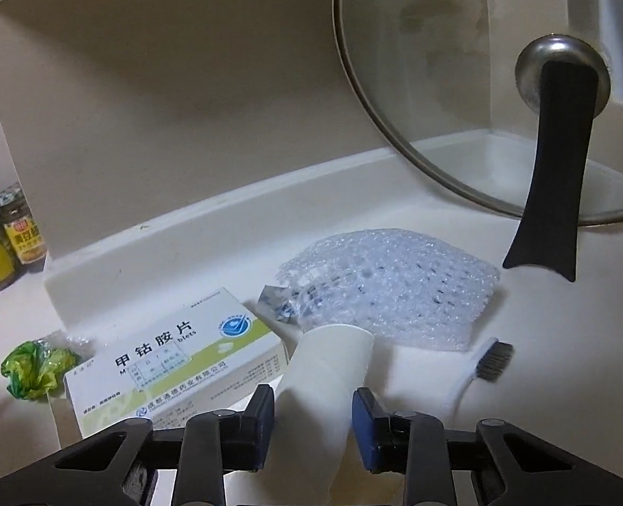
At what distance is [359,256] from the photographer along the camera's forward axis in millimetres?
244

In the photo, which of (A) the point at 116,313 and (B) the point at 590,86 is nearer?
(B) the point at 590,86

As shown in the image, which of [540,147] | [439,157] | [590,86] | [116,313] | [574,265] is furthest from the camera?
[439,157]

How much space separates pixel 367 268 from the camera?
23.7cm

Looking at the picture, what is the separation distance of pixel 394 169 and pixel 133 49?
0.25 m

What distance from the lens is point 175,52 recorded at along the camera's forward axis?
0.25 m

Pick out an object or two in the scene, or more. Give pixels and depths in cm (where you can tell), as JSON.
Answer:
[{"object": "glass pot lid", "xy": [534, 73]}, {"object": "paper cup", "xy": [320, 397]}, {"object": "crumpled green wrapper", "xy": [37, 367], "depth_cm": 21.0}, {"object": "white-and-green medicine box", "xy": [175, 359], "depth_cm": 20.5}, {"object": "toothbrush", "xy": [480, 364], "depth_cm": 19.7}, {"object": "white counter", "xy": [580, 359], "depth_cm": 19.4}]

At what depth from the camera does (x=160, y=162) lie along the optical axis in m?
0.28

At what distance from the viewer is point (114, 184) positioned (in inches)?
10.42

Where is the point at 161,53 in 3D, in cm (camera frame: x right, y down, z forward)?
(-10.4, -14.3, 24.3)

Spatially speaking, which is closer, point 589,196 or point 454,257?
point 454,257

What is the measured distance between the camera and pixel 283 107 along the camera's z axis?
30.6 cm

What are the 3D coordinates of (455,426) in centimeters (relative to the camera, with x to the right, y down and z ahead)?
(7.1, 8.4, 17.4)

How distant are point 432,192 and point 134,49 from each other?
30.3 cm

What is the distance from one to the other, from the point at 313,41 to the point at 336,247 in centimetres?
17.4

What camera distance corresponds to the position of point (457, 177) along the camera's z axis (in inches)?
15.18

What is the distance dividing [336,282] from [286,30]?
200 millimetres

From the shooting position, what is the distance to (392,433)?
0.09 metres
